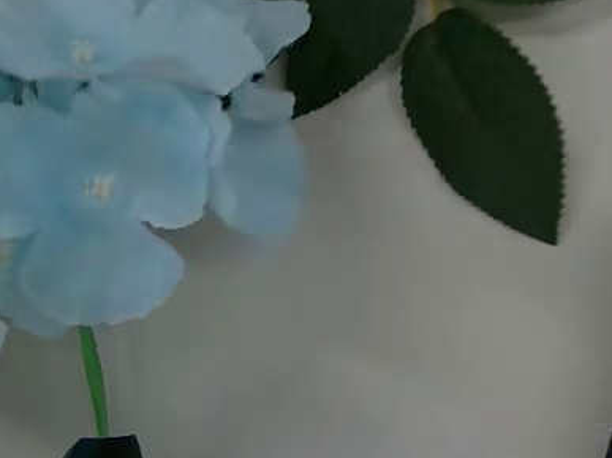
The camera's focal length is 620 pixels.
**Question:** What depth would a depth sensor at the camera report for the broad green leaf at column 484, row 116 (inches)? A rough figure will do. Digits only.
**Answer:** 8

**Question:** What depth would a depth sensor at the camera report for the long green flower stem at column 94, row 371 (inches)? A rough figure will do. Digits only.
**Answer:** 8

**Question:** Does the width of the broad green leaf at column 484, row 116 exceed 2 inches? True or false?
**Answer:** False.

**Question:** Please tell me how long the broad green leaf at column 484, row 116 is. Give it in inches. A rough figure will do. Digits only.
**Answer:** 3

